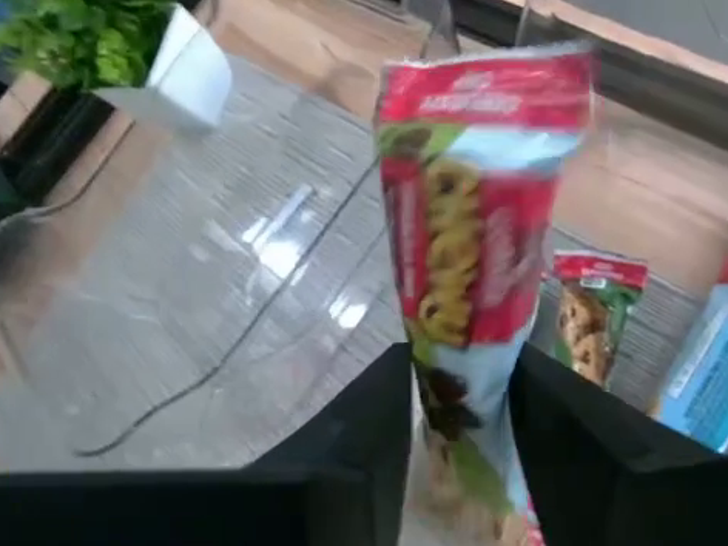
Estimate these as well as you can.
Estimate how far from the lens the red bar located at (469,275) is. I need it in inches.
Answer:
2.9 in
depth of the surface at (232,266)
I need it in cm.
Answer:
36.3 cm
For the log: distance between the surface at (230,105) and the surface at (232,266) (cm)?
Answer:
14.2 cm
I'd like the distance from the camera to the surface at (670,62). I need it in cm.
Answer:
24.2 cm
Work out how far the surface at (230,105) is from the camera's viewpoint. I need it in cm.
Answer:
41.6 cm
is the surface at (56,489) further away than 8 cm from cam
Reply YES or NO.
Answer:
NO
